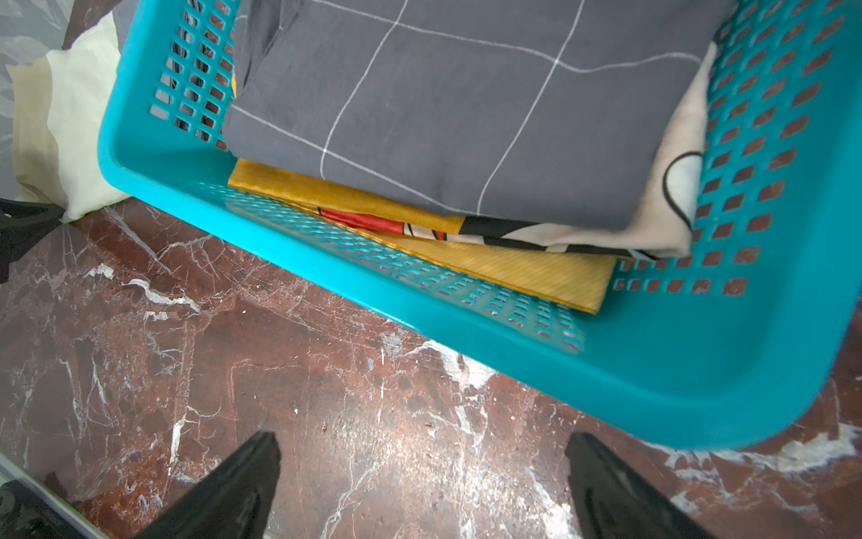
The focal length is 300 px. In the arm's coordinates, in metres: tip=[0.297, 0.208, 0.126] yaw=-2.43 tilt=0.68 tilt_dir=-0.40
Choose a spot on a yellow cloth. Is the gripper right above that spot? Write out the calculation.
Yellow cloth: at (564, 277)
Spot straight below the gripper: (483, 374)
Error right in the picture ≈ 0.050 m
Error up in the picture ≈ 0.055 m
Picture right, in the arm's axes = (cos(yaw), sin(yaw)) = (cos(-2.43), sin(-2.43)) = (-0.757, -0.653)
Picture up, in the arm's axes = (-sin(yaw), cos(yaw)) = (0.653, -0.757)
Move = error right · picture right + error up · picture up = 0.050 · (-0.757, -0.653) + 0.055 · (0.653, -0.757) = (-0.002, -0.074) m
Goal = tip + move = (0.297, 0.208) + (-0.002, -0.074) = (0.295, 0.134) m
Length of the move = √((-0.002)² + (-0.074)²) = 0.074 m
Lined up (within 0.02 m)? 0.074 ≥ 0.02, so no
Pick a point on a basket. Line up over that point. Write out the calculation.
Basket: at (698, 362)
Spot straight below the gripper: (483, 374)
Error right in the picture ≈ 0.085 m
Error up in the picture ≈ 0.023 m
Picture right, in the arm's axes = (cos(yaw), sin(yaw)) = (cos(-2.43), sin(-2.43)) = (-0.757, -0.653)
Picture up, in the arm's axes = (-sin(yaw), cos(yaw)) = (0.653, -0.757)
Move = error right · picture right + error up · picture up = 0.085 · (-0.757, -0.653) + 0.023 · (0.653, -0.757) = (-0.049, -0.073) m
Goal = tip + move = (0.297, 0.208) + (-0.049, -0.073) = (0.248, 0.135) m
Length of the move = √((-0.049)² + (-0.073)²) = 0.088 m
Lined up before the move (within 0.02 m)? 0.088 ≥ 0.02, so no
